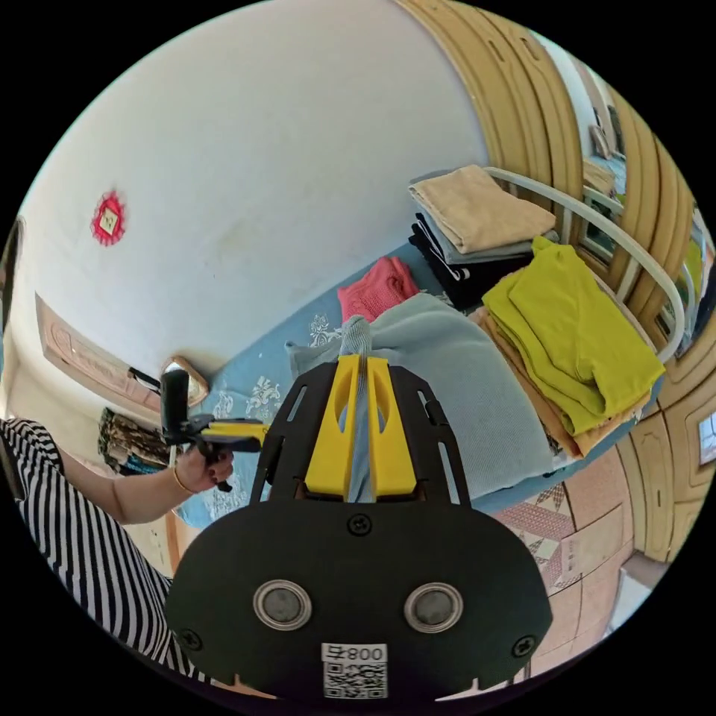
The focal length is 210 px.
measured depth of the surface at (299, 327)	104.5 cm.
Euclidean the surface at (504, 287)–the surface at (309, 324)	85.7 cm.
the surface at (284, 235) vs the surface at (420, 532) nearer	The surface at (420, 532).
